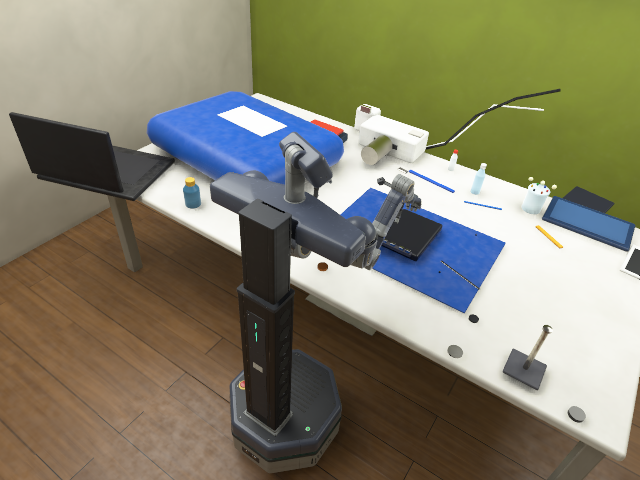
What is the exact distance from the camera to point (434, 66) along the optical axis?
10.834 ft

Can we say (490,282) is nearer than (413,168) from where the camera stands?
Yes

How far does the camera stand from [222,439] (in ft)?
7.354

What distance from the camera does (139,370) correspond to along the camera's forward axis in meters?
2.499

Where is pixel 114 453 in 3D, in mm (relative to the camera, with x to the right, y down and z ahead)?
(-940, 976, 2163)

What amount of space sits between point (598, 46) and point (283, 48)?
2.321 meters

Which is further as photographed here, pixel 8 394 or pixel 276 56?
pixel 276 56

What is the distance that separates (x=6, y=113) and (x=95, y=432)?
5.990 feet

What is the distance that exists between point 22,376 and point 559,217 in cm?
289.1

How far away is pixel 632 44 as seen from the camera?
261.1 centimetres

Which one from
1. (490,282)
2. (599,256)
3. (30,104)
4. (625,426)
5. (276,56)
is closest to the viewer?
(625,426)

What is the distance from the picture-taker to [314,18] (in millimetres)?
3639

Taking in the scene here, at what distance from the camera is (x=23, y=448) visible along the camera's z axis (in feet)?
7.076

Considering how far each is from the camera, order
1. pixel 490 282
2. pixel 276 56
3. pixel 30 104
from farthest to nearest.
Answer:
pixel 276 56
pixel 30 104
pixel 490 282

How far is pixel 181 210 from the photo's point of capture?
93.03 inches

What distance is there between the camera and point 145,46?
3.247 meters

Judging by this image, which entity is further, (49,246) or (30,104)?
(49,246)

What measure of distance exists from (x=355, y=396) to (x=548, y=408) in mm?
1045

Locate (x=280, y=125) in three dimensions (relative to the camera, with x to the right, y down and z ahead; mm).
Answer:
(-222, -643, 2658)

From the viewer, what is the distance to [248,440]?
2032mm

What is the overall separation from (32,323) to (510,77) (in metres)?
3.269

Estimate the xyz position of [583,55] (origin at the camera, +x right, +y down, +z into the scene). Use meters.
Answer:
(1.542, -1.080, 2.767)

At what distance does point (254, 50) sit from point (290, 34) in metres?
0.445
